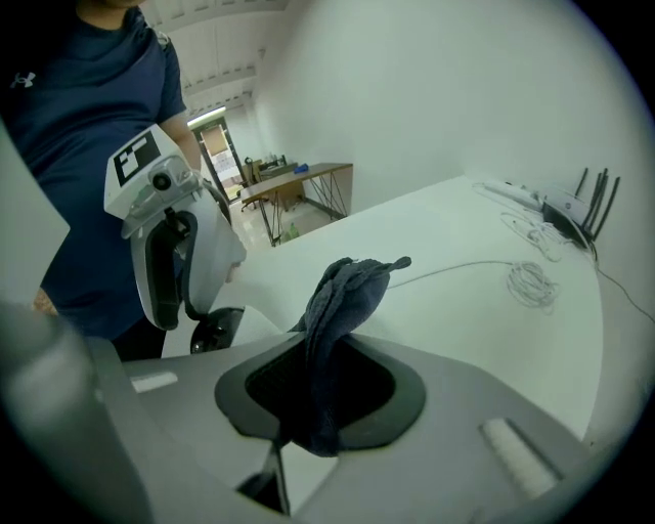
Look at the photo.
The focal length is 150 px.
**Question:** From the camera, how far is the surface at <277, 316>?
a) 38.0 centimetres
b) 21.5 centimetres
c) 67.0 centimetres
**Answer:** b) 21.5 centimetres

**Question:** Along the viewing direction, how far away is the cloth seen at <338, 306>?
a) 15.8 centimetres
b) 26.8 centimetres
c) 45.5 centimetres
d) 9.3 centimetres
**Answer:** d) 9.3 centimetres

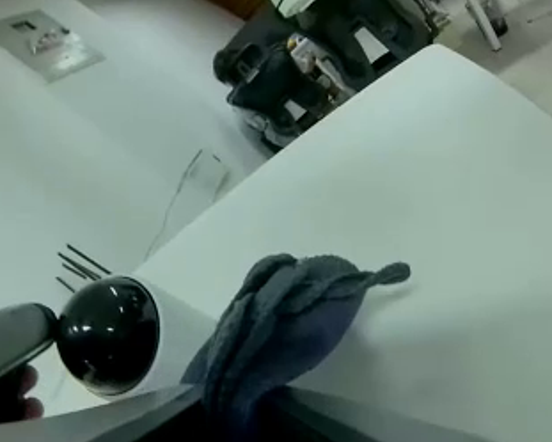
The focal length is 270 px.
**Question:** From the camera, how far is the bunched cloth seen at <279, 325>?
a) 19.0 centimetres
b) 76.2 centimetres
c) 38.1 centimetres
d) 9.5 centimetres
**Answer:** d) 9.5 centimetres

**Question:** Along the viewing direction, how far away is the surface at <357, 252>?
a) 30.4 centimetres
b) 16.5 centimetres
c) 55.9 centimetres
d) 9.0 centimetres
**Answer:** b) 16.5 centimetres

